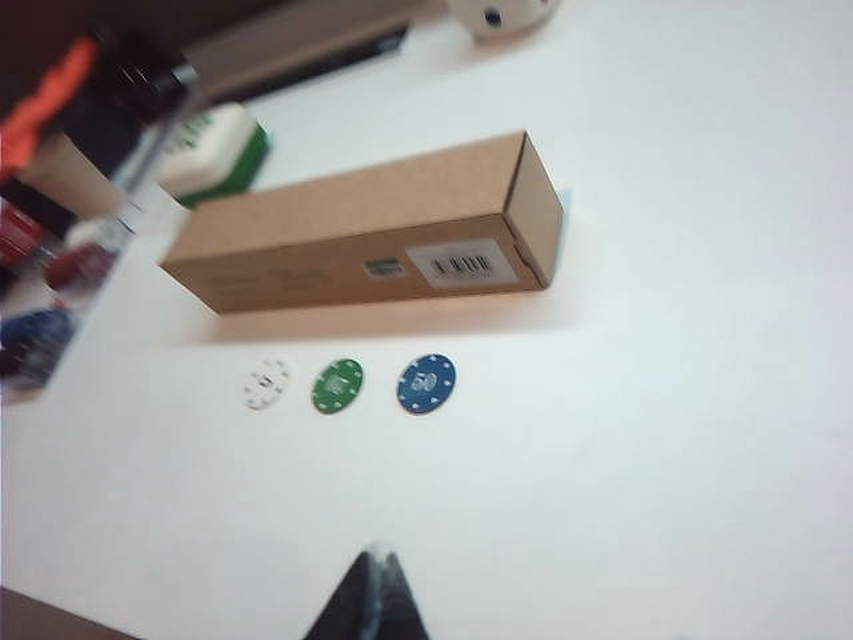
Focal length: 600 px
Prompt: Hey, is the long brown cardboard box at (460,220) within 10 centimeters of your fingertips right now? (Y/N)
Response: N.

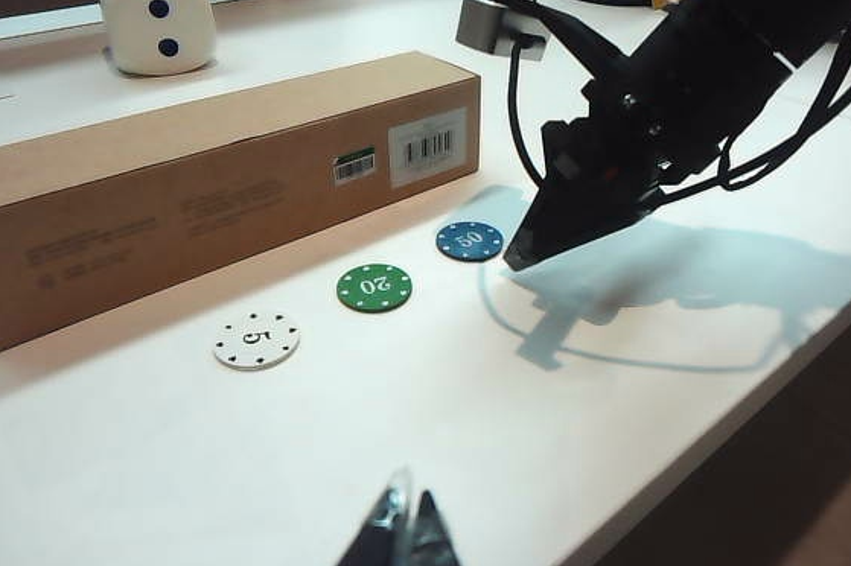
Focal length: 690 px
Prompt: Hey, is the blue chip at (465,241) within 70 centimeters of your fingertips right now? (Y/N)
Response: Y.

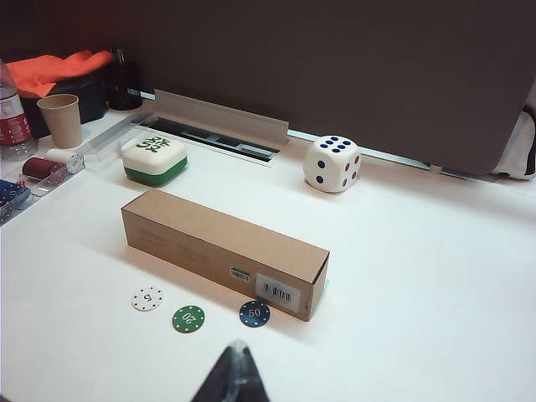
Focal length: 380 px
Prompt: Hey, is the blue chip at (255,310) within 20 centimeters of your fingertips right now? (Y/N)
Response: N.

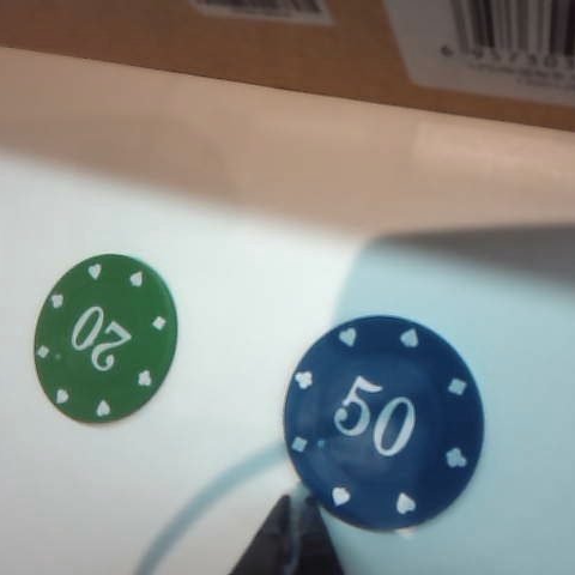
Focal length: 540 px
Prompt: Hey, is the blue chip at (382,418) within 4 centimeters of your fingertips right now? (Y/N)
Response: Y.

